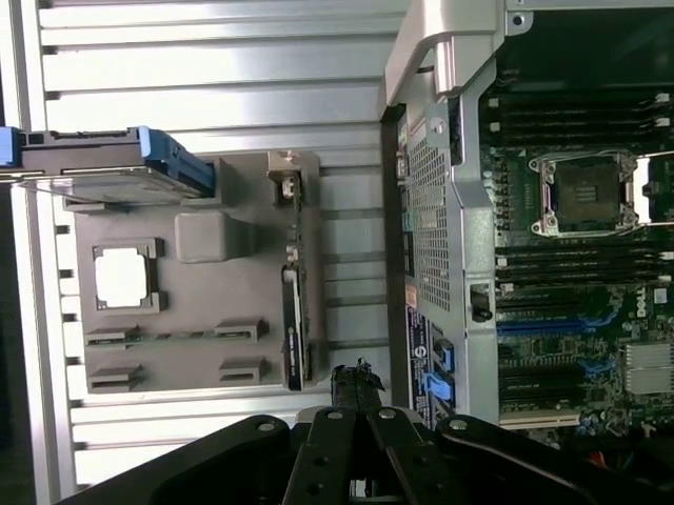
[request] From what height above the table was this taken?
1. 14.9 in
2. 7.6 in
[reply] 1
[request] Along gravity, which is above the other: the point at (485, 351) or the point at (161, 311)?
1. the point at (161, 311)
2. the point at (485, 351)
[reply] 2
